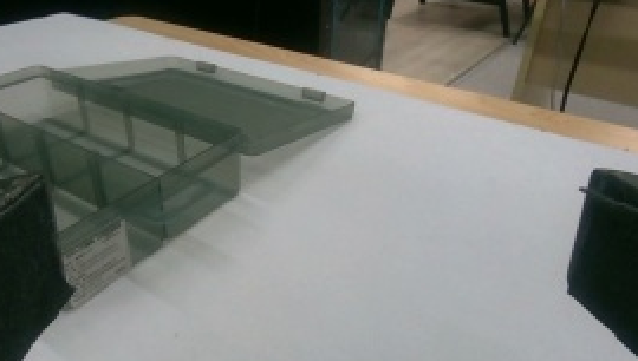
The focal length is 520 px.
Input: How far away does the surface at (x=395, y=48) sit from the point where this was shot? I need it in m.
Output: 2.973 m.
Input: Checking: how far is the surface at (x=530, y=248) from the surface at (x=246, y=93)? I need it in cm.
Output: 26.6 cm.
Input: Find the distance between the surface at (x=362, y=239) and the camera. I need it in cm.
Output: 27.6 cm.
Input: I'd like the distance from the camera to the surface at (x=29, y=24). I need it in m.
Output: 0.645 m.
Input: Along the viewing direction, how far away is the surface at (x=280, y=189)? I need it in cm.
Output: 31.7 cm.
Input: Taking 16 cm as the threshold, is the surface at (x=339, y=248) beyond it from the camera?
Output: Yes.
